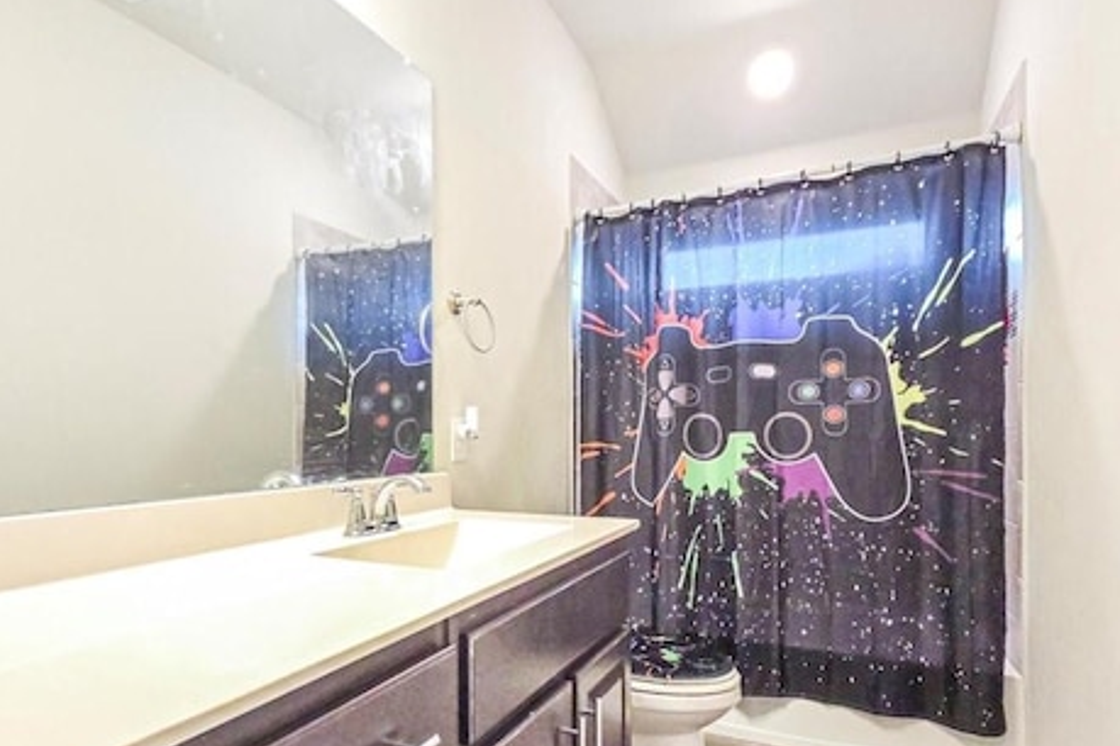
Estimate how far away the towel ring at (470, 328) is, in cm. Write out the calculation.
Edge pixels: (453, 292), (490, 352)
Physical span ≈ 20.1 cm
Span in pixels = √((490 - 453)² + (352 - 292)²) = 70 px
Focal length ≈ 650 px
Depth = focal length × physical span / span in pixels = 650 × 20.1 / 70 = 186.6 cm
